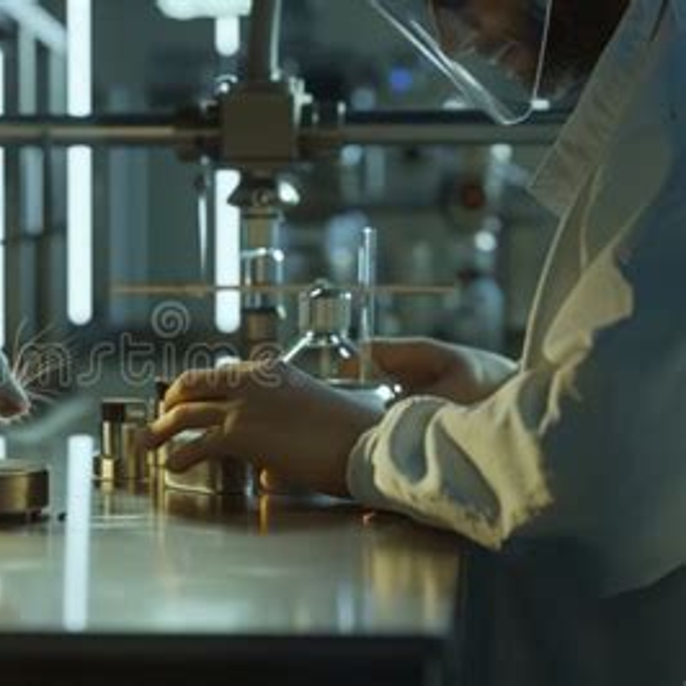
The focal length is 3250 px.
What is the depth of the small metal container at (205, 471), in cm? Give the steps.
Opposite edges: (162, 471), (254, 471)
True span ≈ 6.7 cm
Span in the image = 254 - 162 = 92 px
Depth = focal length × true span / span in the image = 3250 × 6.7 / 92 = 236.7 cm
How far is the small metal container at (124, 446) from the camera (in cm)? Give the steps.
Opposite edges: (124, 398), (122, 483)
True span ≈ 6.5 cm
Span in the image = √((124 - 122)² + (483 - 398)²) = 85 px
Depth = focal length × true span / span in the image = 3250 × 6.5 / 85 = 248.5 cm
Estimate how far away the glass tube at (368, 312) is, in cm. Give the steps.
Opposite edges: (367, 225), (367, 380)
True span ≈ 12.1 cm
Span in the image = 380 - 225 = 155 px
Depth = focal length × true span / span in the image = 3250 × 12.1 / 155 = 253.7 cm
